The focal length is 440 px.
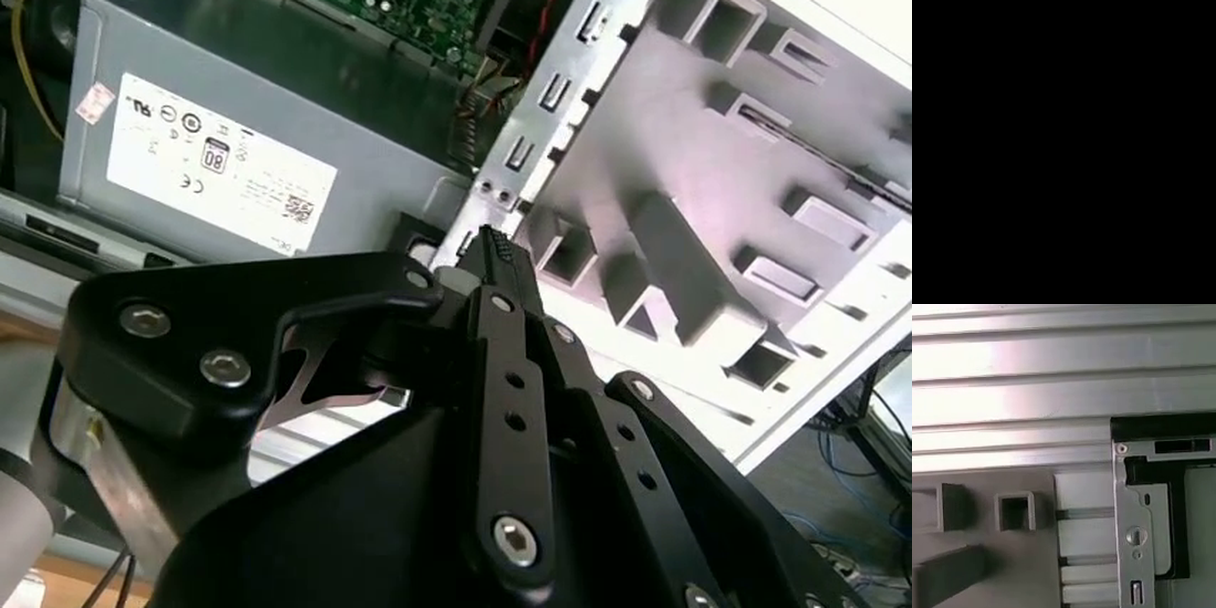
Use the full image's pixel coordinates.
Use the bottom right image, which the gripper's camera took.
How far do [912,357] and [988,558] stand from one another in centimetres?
18.6

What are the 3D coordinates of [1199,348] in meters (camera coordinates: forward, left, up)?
(0.376, -0.117, 0.093)

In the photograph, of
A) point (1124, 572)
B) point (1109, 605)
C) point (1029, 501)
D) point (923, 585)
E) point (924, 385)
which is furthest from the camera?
point (924, 385)

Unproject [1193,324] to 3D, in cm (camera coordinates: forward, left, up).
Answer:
(37.9, -11.3, 11.5)

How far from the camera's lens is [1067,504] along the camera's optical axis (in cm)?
37.7

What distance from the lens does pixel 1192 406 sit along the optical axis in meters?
0.372

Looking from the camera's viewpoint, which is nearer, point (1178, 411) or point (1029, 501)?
point (1029, 501)

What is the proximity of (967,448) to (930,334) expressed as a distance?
10.5 cm

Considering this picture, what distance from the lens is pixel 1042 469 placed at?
1.250 ft

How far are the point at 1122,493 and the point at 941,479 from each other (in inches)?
8.86

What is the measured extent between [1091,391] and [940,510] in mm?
157

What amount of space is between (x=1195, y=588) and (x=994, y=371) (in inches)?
10.41

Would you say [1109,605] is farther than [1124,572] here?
Yes

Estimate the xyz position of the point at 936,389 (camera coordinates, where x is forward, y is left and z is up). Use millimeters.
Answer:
(401, 108, 56)

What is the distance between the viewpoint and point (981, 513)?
379 mm

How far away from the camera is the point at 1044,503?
1.218 ft

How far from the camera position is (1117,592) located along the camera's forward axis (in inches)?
14.32

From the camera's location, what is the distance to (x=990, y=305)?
1.322 ft

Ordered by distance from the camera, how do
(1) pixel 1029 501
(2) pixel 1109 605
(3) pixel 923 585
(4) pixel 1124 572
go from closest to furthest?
(4) pixel 1124 572, (3) pixel 923 585, (1) pixel 1029 501, (2) pixel 1109 605

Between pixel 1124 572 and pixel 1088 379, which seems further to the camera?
pixel 1088 379

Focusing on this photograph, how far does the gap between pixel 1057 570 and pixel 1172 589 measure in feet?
0.563

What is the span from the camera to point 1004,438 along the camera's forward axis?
0.389 meters

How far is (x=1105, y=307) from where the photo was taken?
1.279 feet
